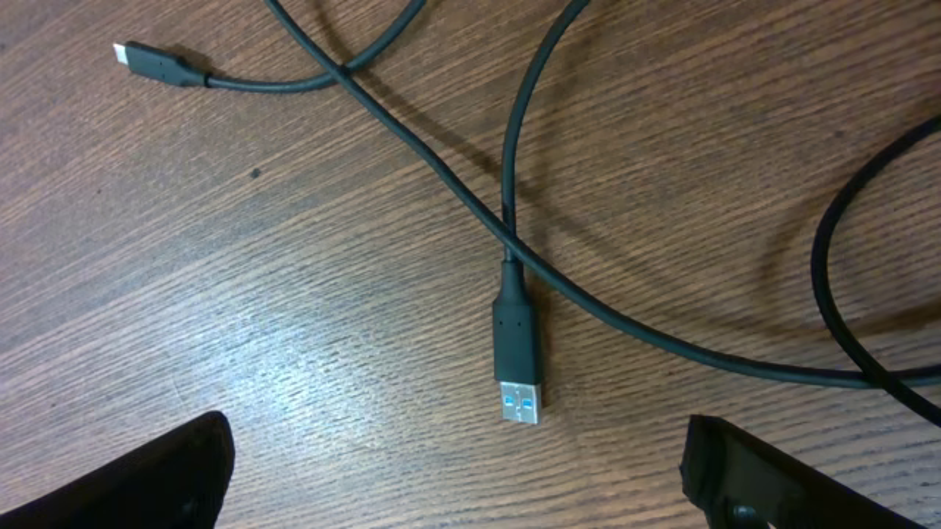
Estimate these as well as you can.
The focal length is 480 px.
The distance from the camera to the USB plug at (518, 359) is 14cm.
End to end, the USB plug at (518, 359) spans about 5cm.
